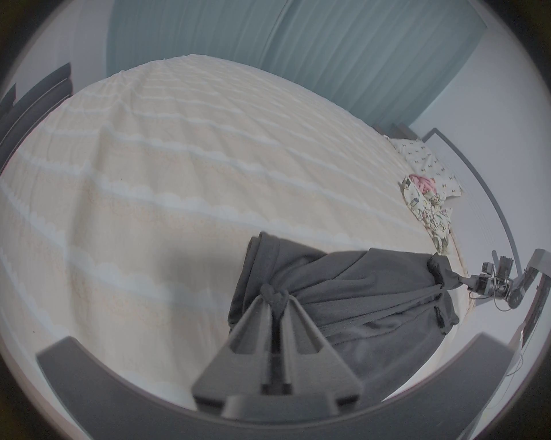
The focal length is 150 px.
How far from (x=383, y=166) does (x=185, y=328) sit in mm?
660

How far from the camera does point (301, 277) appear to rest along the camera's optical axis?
0.119 meters

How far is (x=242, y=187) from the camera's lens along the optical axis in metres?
0.159

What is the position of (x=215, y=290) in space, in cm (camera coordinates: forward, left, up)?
(10.2, 4.5, -5.3)

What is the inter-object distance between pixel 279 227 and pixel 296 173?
9.7 centimetres

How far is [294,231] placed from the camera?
157mm

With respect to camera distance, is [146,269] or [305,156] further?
[305,156]

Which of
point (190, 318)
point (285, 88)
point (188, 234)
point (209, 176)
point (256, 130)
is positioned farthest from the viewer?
point (285, 88)

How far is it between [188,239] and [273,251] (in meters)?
0.071

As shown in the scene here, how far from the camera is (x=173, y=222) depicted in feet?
0.370

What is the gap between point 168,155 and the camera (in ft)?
0.462

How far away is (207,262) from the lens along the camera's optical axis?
110mm

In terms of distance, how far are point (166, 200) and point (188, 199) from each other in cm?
2.1

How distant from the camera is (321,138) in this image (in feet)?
1.060

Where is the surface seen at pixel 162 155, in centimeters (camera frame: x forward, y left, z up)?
(13.8, 12.8, 7.5)

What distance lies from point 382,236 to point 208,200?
10.50 inches

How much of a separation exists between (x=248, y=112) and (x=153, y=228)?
279mm

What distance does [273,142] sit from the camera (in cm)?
22.9

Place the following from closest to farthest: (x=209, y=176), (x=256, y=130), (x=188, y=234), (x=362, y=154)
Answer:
(x=188, y=234) → (x=209, y=176) → (x=256, y=130) → (x=362, y=154)

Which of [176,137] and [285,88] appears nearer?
[176,137]

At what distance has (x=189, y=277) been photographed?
0.099m

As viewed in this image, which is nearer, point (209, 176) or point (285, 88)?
point (209, 176)

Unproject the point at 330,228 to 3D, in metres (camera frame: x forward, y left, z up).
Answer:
(0.181, -0.070, -0.010)
